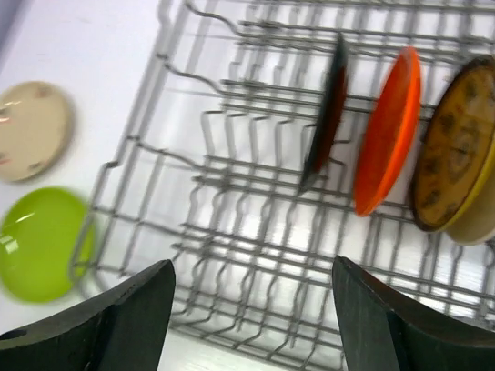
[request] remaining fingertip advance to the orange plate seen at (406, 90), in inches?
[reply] 6.6 inches or so.
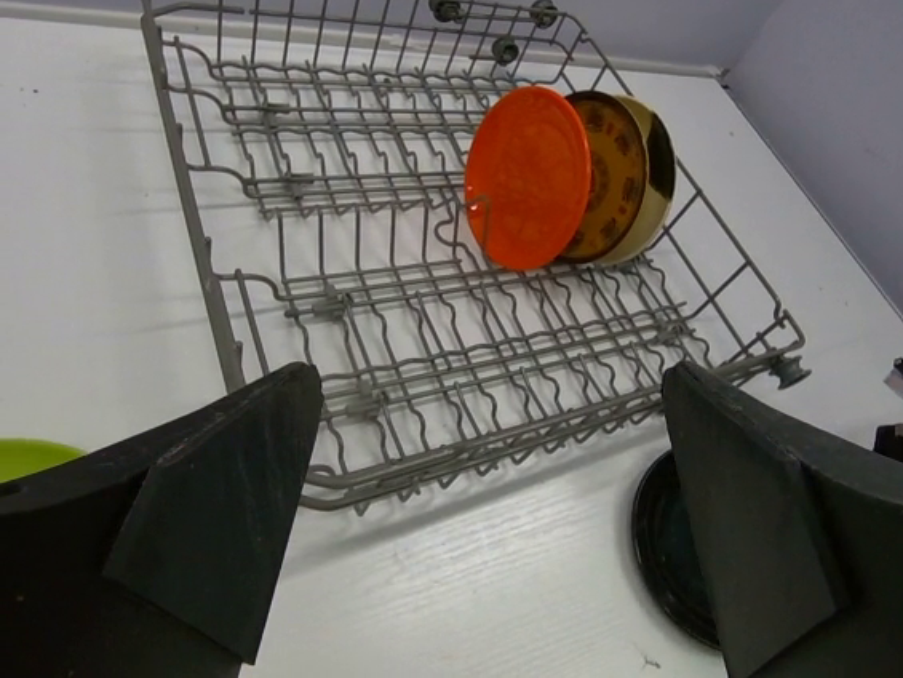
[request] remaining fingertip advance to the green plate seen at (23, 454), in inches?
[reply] 2.5 inches or so.
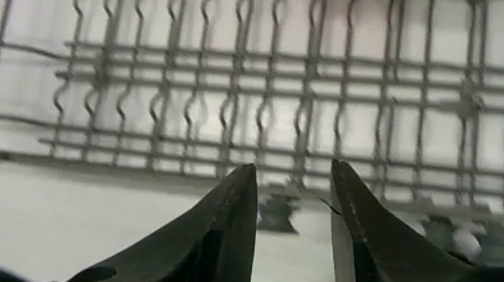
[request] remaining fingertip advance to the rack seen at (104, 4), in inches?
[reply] 10.3 inches or so.
